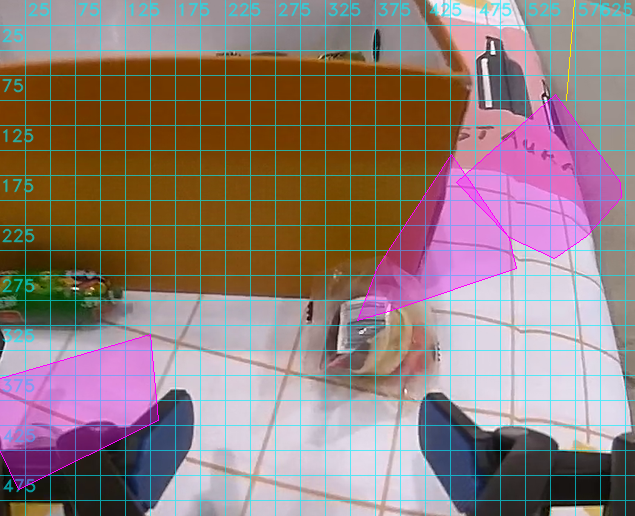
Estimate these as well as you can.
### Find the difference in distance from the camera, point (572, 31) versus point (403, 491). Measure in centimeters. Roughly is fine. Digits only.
40

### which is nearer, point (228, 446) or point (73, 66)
point (73, 66)

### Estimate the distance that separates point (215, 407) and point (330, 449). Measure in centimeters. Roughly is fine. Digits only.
5

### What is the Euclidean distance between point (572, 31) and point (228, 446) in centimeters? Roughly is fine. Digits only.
63

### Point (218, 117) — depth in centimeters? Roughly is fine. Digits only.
18

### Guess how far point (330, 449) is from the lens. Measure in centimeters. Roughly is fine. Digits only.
20

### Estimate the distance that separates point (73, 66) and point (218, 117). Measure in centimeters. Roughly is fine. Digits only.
5

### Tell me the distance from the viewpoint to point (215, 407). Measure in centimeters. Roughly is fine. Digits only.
21

